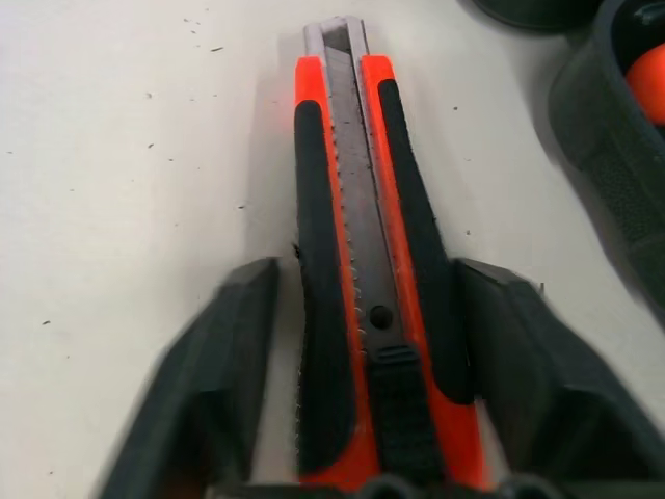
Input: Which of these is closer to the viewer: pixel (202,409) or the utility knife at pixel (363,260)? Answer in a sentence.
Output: Pixel (202,409) is nearer the lens.
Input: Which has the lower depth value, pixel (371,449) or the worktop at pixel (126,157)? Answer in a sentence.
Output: Pixel (371,449) is nearer.
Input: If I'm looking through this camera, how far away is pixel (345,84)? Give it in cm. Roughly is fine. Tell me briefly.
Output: Roughly 11 cm from the viewpoint.
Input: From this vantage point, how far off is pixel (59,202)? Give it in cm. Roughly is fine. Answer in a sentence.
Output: The camera is 11 cm from pixel (59,202).
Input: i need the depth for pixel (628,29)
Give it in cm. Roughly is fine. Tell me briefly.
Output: 10 cm.
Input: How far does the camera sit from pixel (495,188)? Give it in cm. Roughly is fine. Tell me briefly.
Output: Roughly 11 cm.
